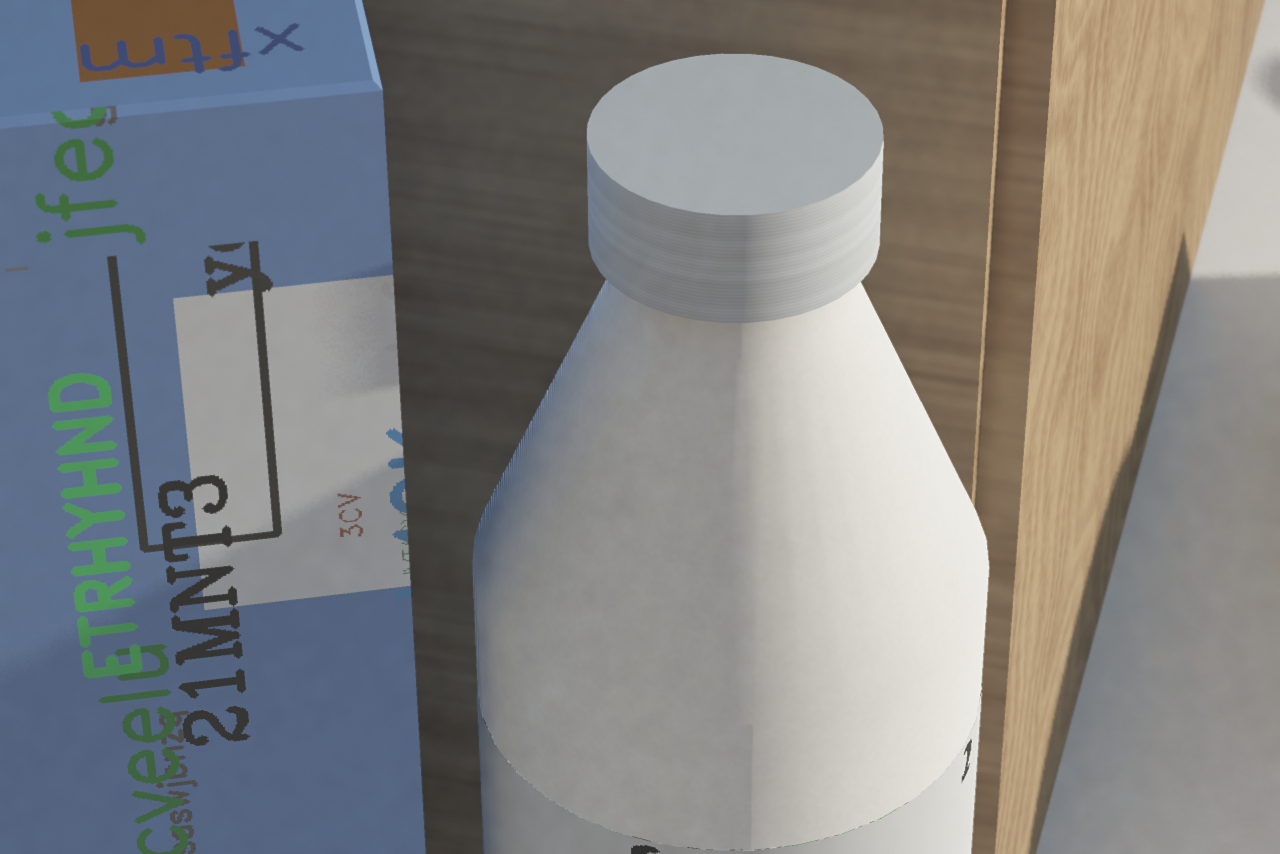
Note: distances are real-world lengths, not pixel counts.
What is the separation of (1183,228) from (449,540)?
7.83 inches

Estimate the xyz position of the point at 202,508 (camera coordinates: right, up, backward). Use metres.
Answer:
(-0.045, -0.008, -0.382)

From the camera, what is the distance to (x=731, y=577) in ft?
1.26

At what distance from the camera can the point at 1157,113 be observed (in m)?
0.56

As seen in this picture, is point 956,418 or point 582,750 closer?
point 582,750

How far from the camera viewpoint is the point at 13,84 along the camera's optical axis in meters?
0.35

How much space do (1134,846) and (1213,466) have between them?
94 mm

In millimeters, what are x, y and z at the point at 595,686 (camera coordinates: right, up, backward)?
(-5, -27, -391)

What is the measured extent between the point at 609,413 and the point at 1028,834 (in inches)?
6.79

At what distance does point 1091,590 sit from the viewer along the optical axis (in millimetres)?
573

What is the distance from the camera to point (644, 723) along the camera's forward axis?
15.34 inches

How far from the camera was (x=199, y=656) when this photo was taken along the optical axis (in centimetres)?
39.3

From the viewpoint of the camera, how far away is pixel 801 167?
0.37 metres

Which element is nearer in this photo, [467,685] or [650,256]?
[650,256]

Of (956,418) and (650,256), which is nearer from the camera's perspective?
(650,256)

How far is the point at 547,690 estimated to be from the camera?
39.5 cm

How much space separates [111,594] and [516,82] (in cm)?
8.7
